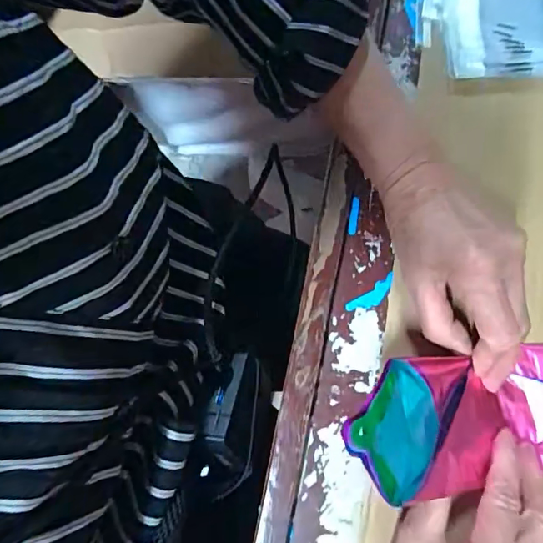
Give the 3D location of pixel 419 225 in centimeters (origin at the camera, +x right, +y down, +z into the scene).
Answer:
(9.2, -2.8, 27.6)

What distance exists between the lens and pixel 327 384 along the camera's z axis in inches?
13.06

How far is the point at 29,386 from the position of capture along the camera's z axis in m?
0.20

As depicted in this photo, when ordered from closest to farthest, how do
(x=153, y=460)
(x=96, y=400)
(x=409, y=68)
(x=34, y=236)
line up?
(x=34, y=236) < (x=96, y=400) < (x=153, y=460) < (x=409, y=68)

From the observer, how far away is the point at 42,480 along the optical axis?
208 mm

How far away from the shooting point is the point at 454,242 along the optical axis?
0.855ft

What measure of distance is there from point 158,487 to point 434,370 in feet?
0.60

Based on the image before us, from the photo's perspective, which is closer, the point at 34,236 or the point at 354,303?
the point at 34,236

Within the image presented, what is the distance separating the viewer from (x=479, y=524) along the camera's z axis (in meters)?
0.26

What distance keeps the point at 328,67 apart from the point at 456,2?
0.584 feet

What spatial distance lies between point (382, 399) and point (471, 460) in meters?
0.10

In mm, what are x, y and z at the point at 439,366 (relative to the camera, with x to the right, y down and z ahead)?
(103, 57, 278)

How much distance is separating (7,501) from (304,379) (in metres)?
0.17

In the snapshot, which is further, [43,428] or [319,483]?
[319,483]

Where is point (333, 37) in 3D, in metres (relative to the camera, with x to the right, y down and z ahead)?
(0.035, -0.132, 0.249)

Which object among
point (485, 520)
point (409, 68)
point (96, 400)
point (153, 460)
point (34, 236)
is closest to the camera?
point (34, 236)

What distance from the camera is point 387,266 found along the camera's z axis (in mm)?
337

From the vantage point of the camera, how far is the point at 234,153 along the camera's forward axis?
109.7cm

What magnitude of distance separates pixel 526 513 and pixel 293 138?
30.70 inches

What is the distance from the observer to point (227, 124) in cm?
94.7

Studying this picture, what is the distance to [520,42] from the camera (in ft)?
1.08

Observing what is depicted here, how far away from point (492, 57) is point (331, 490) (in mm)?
336

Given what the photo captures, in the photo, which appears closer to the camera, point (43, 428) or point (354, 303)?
point (43, 428)
